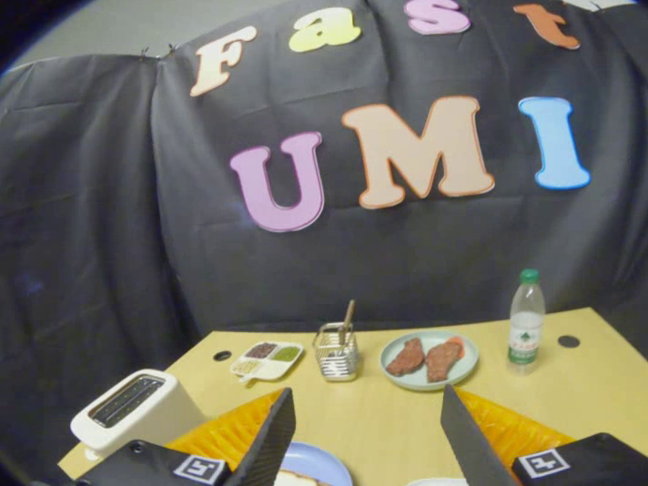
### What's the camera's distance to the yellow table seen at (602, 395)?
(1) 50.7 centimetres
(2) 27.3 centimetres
(2)

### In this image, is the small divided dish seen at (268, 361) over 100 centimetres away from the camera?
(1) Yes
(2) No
(2)

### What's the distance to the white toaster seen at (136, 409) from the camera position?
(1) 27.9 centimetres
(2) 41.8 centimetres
(1)

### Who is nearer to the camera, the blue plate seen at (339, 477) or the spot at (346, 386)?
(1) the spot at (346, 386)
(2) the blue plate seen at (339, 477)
(2)

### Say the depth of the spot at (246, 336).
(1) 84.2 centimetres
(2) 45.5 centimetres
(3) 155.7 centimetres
(1)

